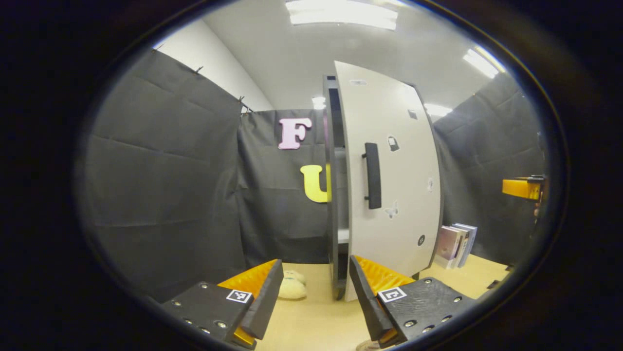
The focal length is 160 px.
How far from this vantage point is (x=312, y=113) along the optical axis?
128.9 cm

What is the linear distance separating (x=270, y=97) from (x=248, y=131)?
5.965ft

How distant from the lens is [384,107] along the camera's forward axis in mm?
343

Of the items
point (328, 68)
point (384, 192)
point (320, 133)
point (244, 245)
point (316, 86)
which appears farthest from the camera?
point (316, 86)

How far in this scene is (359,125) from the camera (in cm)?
32.0

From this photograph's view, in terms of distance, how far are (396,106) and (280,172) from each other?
3.000 feet

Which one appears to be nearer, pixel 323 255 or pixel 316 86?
pixel 323 255

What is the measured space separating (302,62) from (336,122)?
6.326 ft

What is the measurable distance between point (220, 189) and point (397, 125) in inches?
40.05

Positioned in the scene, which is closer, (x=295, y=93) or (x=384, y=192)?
(x=384, y=192)

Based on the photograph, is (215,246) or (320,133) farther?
(320,133)

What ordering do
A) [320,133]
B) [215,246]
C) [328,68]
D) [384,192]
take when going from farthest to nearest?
1. [328,68]
2. [320,133]
3. [215,246]
4. [384,192]

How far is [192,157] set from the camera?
69.0 cm

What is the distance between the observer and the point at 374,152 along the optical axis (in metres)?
0.305

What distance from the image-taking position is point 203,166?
30.29 inches

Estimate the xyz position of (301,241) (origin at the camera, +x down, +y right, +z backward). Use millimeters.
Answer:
(501, -69, -1024)

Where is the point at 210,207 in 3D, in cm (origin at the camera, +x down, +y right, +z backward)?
(20.0, -61.0, -78.4)

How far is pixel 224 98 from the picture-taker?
93.7 cm

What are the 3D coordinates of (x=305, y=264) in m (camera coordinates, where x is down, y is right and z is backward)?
(0.590, -0.035, -0.810)

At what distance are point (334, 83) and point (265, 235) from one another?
3.561ft

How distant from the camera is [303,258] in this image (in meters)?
1.002

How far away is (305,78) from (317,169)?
72.09 inches

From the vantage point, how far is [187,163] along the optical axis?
655 millimetres
